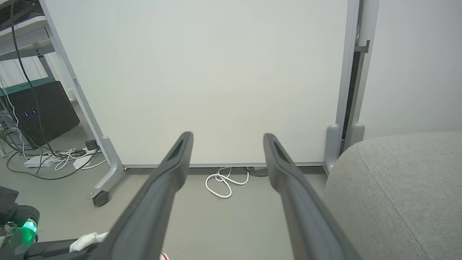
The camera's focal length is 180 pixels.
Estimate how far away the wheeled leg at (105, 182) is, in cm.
78.4
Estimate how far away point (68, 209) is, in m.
0.75
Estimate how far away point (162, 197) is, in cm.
7.0
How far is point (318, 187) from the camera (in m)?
0.68
